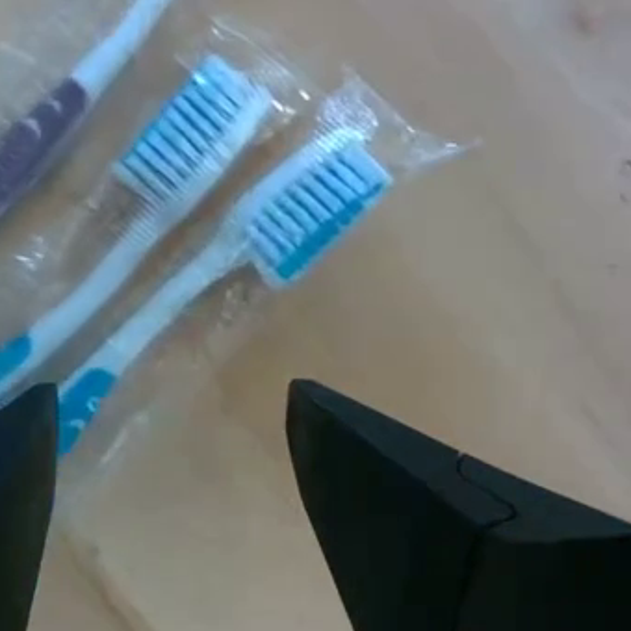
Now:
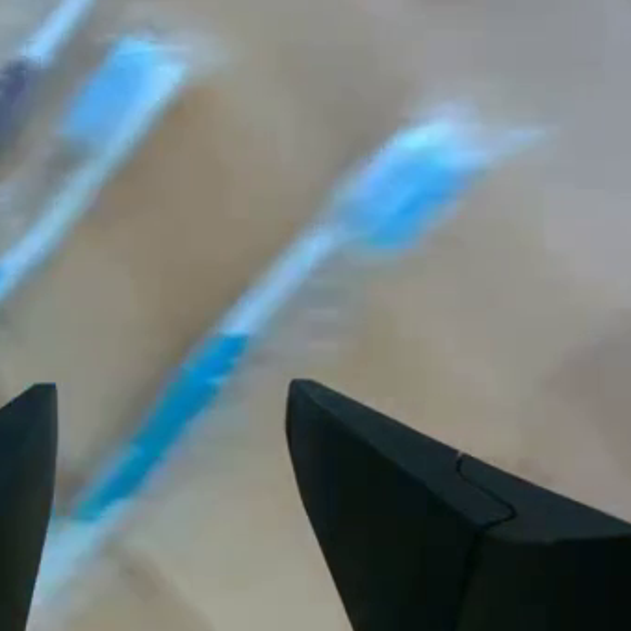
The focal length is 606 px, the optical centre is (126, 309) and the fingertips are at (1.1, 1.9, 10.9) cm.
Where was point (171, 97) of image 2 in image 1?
[255, 134]
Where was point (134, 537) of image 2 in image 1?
out of view
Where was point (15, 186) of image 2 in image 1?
[57, 238]
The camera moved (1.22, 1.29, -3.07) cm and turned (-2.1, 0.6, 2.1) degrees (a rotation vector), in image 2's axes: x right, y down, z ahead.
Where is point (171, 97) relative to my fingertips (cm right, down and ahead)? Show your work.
Match in image 1: (255, 134)
Lens distortion: small
Without the rotation = (255, 134) rotated by (2.1, -0.6, -2.1) degrees = (243, 106)
Disparity in x = 243 − 171 = 72 px
Pixels from centre = 243 − 126 = 117 px
Depth = (focal length × move right − pixels from centre × move ahead) / disparity = (606 × 1.22 − 117 × (-3.07)) / 72 = (739.32 − (-359.19)) / 72 = 1098.51 / 72 = 15.3 cm
Right of the camera = (x − centre x) × depth / focal length = (171 − 126) × 15.3 / 606 = 1.1 cm
Down from the camera = (y − centre y) × depth / focal length = (97 − 309) × 15.3 / 606 = -5.4 cm
Offset = (right, down, depth) − fingertips = (1.1, -5.4, 15.3) − (1.1, 1.9, 10.9) = (0.0, -7.3, 4.4) cm
Would closing now pinch that exact spot? no
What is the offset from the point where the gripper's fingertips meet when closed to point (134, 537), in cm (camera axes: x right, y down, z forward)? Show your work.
Match in image 1: out of view, so can't triangulate
Depth ≈ 16.8 cm
Right of the camera = (x − centre x) × depth / focal length = (134 − 126) × 16.8 / 606 = 0.2 cm
Down from the camera = (y − centre y) × depth / focal length = (537 − 309) × 16.8 / 606 = 6.3 cm
Offset = (right, down, depth) − fingertips = (0.2, 6.3, 16.8) − (1.1, 1.9, 10.9) = (-0.9, 4.4, 5.9) cm
Would closing now pinch that exact spot? no
